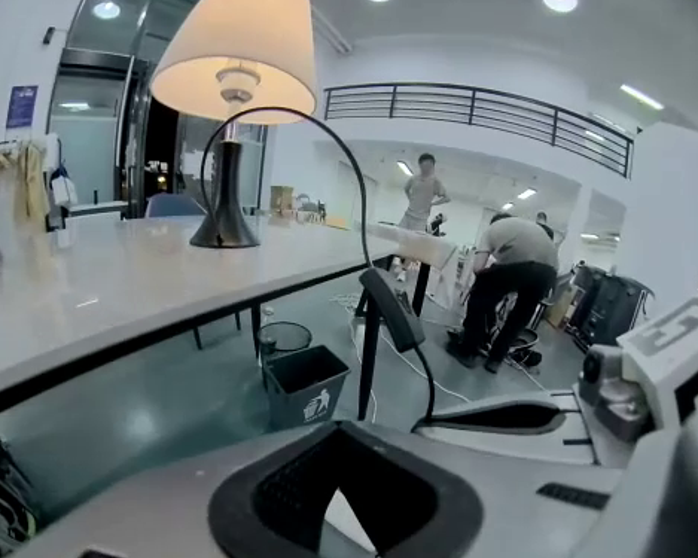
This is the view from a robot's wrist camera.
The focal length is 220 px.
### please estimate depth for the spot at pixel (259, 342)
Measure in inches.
I'd say 37.6 inches.

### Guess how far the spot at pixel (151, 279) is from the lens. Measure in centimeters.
Looks like 14.0 centimeters.

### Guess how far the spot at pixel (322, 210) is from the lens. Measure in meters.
4.553 meters from the camera.

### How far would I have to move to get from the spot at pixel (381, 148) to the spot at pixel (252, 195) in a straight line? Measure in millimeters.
Looks like 2736 millimeters.

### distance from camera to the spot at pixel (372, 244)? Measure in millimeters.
515 millimeters, roughly.

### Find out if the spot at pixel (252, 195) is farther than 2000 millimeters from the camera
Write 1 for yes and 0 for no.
1

